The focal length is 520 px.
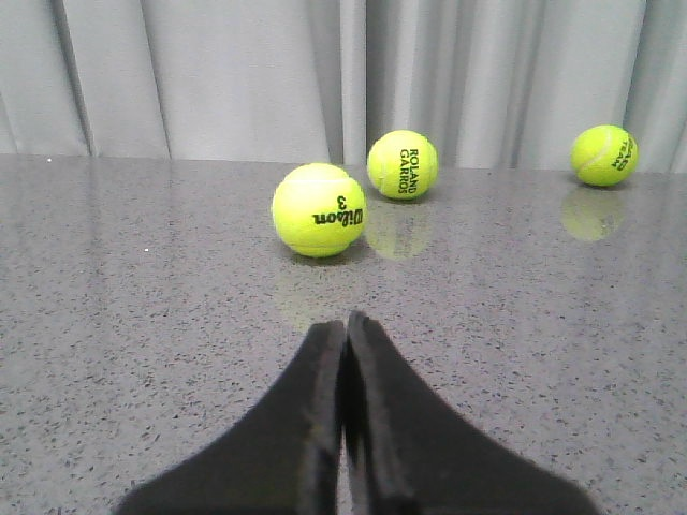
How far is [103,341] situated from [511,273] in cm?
26.1

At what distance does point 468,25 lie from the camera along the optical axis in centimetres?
59.1

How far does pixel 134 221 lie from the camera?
443 mm

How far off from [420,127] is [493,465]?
0.589m

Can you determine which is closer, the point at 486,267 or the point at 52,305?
the point at 52,305

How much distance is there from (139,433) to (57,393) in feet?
0.172

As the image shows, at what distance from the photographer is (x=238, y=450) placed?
0.224 feet

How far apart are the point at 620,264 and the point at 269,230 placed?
0.268 m

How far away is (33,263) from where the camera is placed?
0.365 m

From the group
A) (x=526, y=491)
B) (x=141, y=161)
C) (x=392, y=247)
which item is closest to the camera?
(x=526, y=491)

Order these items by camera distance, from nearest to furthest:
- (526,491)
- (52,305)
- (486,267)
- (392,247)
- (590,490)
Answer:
(526,491) → (590,490) → (52,305) → (486,267) → (392,247)

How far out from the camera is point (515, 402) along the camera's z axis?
0.241 metres

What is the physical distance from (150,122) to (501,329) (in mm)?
494

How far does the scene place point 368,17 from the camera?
0.598 m

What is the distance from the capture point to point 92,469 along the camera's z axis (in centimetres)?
20.1

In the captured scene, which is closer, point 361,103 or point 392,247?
point 392,247

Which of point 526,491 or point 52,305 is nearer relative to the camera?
point 526,491

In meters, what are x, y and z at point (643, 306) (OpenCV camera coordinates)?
(0.185, 0.045, 0.329)

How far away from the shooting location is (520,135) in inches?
25.42

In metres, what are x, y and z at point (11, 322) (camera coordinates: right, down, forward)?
(-0.185, 0.049, 0.295)

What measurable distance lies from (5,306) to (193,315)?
0.111m

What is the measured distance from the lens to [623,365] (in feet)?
0.888

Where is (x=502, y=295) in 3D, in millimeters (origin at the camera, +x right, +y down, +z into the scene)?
(101, 40, 338)
